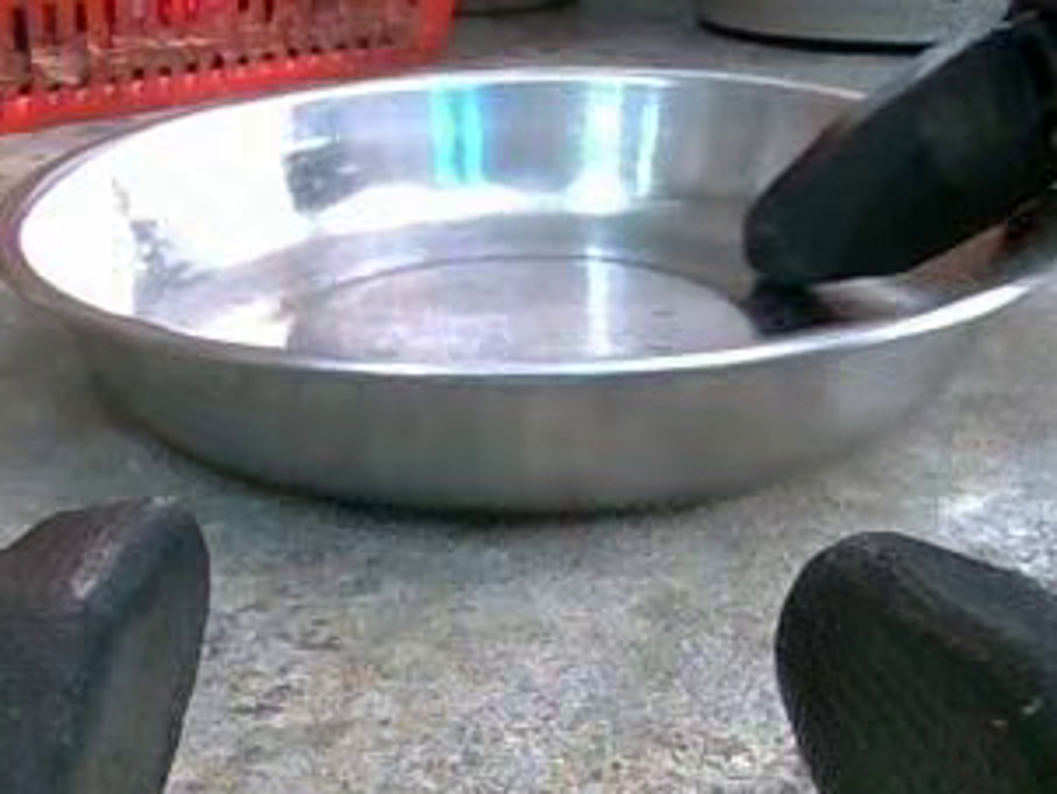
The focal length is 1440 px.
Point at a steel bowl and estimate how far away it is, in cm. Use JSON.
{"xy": [449, 292], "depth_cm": 27.0}
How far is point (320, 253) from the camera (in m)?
0.284
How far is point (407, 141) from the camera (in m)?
0.300
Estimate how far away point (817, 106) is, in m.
0.272
